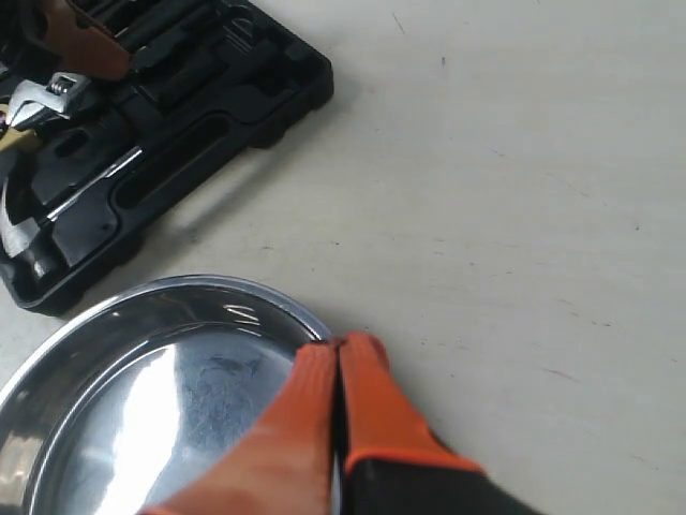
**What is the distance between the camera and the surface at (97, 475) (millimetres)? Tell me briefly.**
About 304 mm.

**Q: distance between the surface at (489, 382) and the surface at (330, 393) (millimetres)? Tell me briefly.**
They're about 227 mm apart.

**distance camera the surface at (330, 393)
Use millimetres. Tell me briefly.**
Looks like 91 mm.

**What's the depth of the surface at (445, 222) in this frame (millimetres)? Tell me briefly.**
Looks like 346 mm.

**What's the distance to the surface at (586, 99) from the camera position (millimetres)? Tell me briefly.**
Looks like 373 mm.

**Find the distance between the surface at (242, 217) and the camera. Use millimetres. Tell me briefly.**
Looks like 376 mm.

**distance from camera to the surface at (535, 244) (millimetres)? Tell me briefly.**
329 mm or so.

